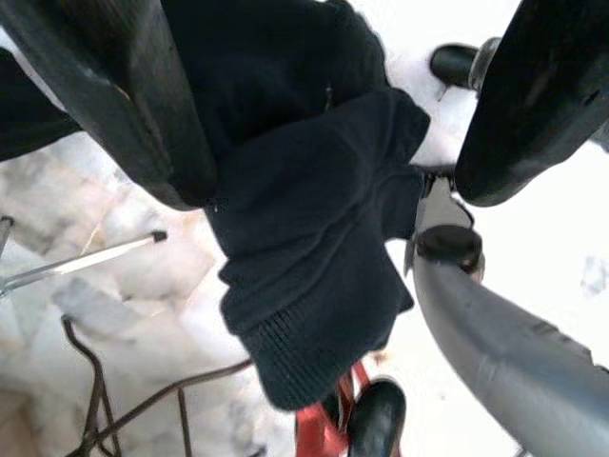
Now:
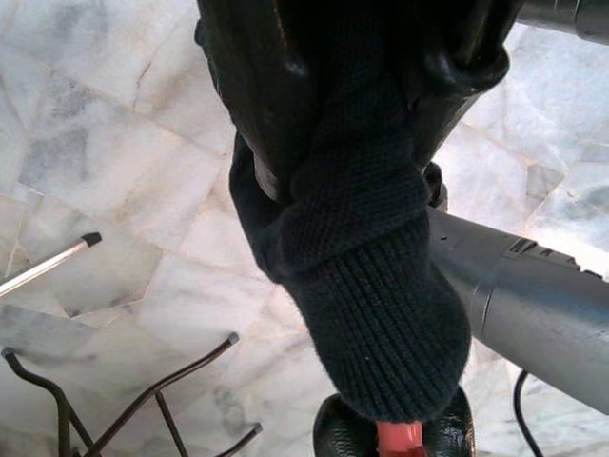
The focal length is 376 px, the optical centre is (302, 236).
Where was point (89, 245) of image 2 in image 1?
[156, 241]
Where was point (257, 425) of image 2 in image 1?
[262, 449]
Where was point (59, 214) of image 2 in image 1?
[138, 209]
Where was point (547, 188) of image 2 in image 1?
[605, 282]
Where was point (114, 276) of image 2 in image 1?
[169, 273]
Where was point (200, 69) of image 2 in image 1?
hidden
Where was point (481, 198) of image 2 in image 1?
[533, 277]
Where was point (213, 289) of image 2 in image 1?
hidden
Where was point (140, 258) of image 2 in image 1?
[195, 262]
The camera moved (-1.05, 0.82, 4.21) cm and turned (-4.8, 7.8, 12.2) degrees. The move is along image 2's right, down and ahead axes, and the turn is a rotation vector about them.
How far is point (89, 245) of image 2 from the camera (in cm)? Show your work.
Same point in image 1: (156, 241)
Lens distortion: small
Corrected for the turn = (156, 241) rotated by (4.8, -7.8, -12.2) degrees = (95, 247)
Disparity in x = 95 - 89 = 6 px, too small to triangulate
Depth ≈ 80.7 cm
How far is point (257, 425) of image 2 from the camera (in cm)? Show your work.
Same point in image 1: (262, 449)
Lens distortion: small
Corrected for the turn = (262, 449) rotated by (4.8, -7.8, -12.2) degrees = (254, 421)
Disparity in y = 421 - 425 = -4 px, too small to triangulate
Depth ≈ 119.9 cm
